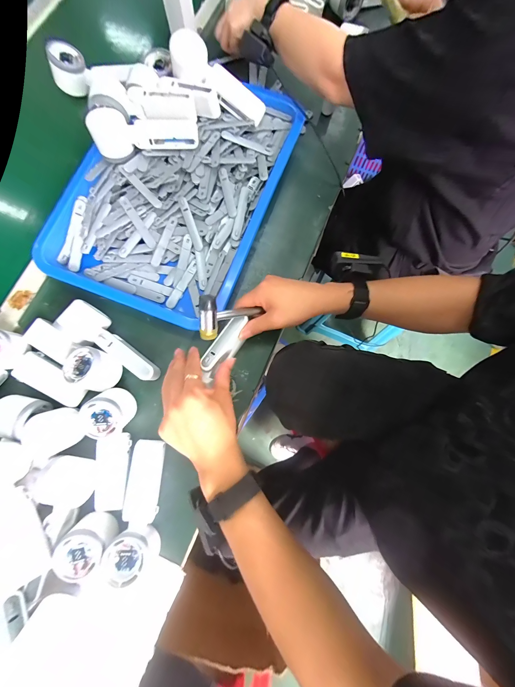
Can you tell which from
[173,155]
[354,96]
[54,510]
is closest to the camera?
[54,510]

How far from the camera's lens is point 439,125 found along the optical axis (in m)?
0.337

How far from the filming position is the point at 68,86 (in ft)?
1.660

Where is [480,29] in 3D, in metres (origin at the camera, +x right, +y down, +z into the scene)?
(0.225, -0.316, 0.252)

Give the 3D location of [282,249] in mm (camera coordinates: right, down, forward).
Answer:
(45, -170, 452)

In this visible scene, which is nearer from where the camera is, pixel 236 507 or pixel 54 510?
pixel 236 507

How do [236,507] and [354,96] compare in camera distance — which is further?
[354,96]

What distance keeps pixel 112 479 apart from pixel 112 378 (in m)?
0.146

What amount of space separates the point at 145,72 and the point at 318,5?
404 millimetres

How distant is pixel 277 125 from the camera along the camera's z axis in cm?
47.5

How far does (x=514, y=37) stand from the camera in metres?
0.243

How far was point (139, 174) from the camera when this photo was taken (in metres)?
0.428

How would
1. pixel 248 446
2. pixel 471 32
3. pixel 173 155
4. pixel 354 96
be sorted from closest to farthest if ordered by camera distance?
pixel 471 32 < pixel 354 96 < pixel 173 155 < pixel 248 446

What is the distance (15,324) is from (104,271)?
16.9 centimetres

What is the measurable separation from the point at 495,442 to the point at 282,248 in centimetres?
38.8

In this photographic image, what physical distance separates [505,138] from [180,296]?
1.615 feet

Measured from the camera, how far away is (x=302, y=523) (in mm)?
528

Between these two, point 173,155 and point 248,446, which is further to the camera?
point 248,446

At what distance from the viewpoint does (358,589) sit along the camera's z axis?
1.118 m

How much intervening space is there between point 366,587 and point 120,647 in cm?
112.2

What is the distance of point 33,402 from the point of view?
0.361 m

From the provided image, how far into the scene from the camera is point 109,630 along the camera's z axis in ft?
1.494

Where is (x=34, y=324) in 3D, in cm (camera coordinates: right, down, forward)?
(-35.5, -3.0, 39.9)
